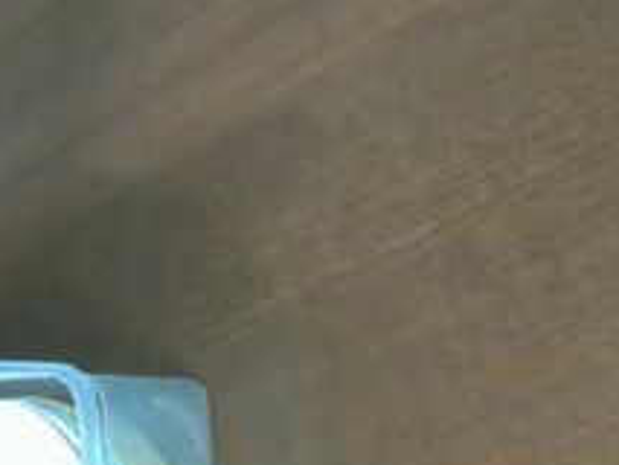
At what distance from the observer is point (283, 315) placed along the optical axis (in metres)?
0.467

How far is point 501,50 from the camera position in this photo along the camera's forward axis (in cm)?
42.4

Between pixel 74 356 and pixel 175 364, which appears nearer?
pixel 175 364

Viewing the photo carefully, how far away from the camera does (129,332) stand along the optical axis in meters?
0.512

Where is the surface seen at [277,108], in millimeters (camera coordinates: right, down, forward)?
(-13, -60, 480)

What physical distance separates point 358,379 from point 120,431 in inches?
4.23

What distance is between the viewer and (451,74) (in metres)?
0.435

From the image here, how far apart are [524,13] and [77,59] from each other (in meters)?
0.252

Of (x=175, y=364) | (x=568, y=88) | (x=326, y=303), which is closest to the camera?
(x=568, y=88)

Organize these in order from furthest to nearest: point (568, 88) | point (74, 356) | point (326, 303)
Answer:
point (74, 356) → point (326, 303) → point (568, 88)

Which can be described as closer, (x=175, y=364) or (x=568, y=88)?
(x=568, y=88)

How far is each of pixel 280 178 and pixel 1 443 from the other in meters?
0.176

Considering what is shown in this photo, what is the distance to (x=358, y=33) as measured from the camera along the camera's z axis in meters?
0.461

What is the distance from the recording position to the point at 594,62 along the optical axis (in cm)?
40.2

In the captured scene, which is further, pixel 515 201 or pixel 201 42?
pixel 201 42

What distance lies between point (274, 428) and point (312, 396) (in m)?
0.026

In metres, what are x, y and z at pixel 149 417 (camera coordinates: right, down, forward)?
(-0.070, 0.084, 0.438)

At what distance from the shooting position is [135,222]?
1.695ft

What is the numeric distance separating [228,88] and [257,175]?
0.048 metres

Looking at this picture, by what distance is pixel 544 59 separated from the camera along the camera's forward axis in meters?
0.413

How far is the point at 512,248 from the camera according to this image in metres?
0.412

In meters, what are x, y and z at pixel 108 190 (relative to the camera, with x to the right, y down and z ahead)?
(-0.102, -0.021, 0.527)

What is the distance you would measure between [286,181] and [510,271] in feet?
0.406
